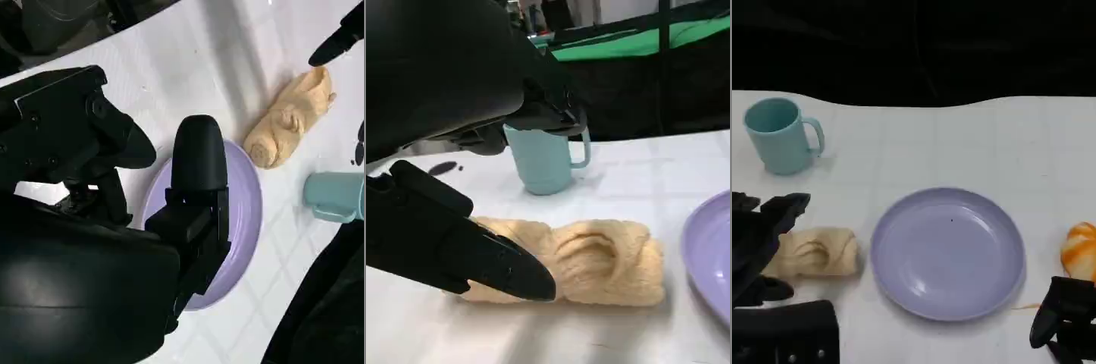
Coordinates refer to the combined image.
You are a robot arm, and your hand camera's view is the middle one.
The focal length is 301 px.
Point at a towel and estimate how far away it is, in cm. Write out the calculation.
Pixel: (586, 261)
Edge pixels: (568, 300), (569, 223)
Size in the image = sqrt((569 - 568)^2 + (300 - 223)^2) = 77 px
Real size ≈ 5.6 cm
Depth = focal length * real size / size in the image = 301 * 5.6 / 77 = 21.9 cm
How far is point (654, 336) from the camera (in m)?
0.200
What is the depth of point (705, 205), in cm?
26.5
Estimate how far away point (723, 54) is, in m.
0.740
